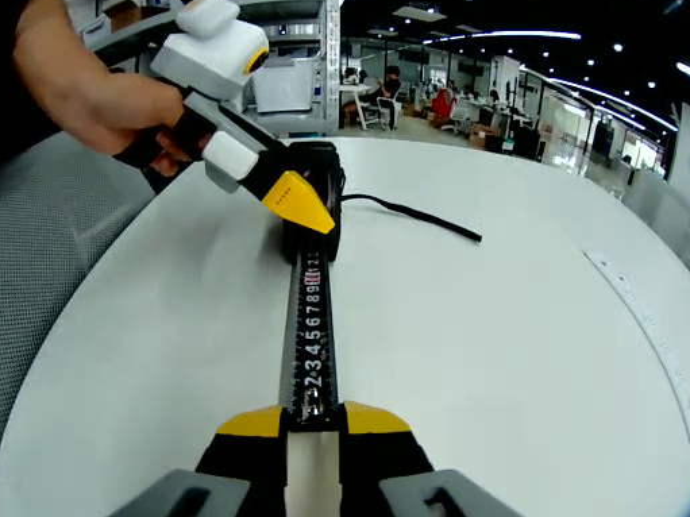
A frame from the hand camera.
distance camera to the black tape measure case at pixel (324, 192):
20.2 centimetres
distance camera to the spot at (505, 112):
377.9 centimetres
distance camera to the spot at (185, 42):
12.2 centimetres
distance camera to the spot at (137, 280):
19.8 centimetres
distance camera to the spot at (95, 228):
24.1 centimetres
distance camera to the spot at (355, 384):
14.5 centimetres
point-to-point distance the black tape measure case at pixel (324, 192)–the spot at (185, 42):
14.8 centimetres
